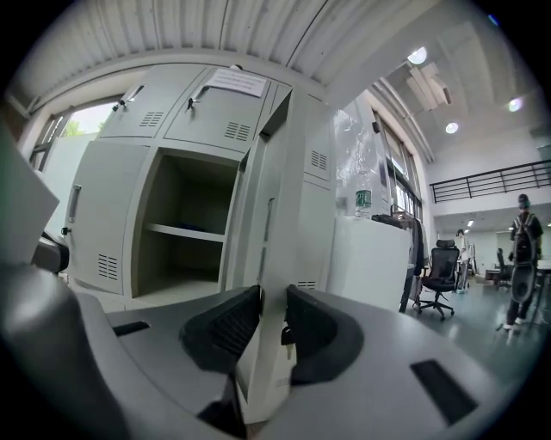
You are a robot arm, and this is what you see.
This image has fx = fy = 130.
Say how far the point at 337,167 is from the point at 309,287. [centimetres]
Around 46.2 cm, point to point.
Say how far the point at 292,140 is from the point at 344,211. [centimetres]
Around 43.2 cm, point to point.
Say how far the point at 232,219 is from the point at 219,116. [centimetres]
Around 32.7 cm, point to point.
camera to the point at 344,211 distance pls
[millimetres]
The camera is 465 mm from the point at 344,211.
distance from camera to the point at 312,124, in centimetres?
Its depth is about 43.6 cm.
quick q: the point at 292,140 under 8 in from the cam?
yes
